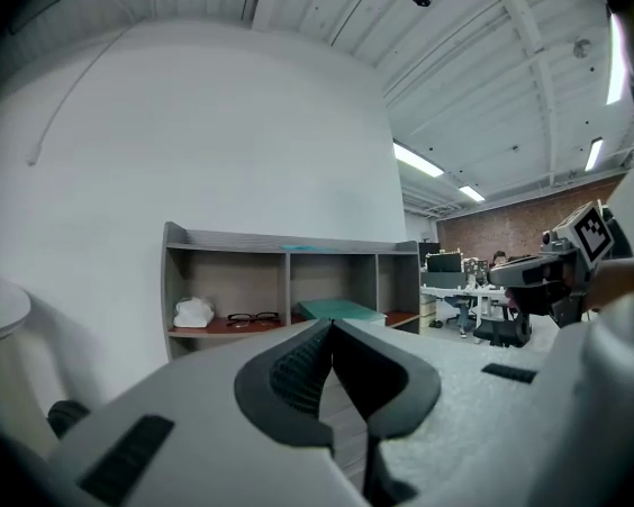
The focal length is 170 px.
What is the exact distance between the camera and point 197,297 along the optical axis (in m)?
0.452

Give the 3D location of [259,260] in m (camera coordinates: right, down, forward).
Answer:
(-0.186, 0.023, 0.534)

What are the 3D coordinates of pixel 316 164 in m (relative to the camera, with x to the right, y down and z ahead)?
(-0.005, -0.362, 0.634)

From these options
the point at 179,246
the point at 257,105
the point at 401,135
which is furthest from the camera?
the point at 401,135

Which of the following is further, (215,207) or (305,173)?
(305,173)

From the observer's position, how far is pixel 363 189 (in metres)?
0.724

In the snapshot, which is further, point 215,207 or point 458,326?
point 458,326

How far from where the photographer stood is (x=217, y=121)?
482 mm

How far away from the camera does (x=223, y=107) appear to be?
486 millimetres

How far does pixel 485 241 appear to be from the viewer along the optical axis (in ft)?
11.786

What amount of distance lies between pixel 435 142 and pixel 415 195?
1.642 metres

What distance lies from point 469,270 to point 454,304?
0.628 metres

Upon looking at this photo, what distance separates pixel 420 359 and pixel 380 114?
127.1 centimetres

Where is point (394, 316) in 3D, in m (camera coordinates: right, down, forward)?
(0.324, 0.274, 0.665)

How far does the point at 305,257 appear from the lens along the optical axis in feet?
1.974

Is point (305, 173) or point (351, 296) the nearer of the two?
point (305, 173)

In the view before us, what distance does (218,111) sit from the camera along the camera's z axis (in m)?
0.481

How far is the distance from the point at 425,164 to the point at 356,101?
153.7 centimetres

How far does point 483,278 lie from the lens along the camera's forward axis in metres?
1.841

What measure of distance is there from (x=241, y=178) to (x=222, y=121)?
25.9cm

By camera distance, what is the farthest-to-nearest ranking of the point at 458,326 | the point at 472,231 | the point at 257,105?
the point at 472,231 → the point at 458,326 → the point at 257,105

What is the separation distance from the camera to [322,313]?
46.8 centimetres

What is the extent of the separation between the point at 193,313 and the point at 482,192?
569.8cm
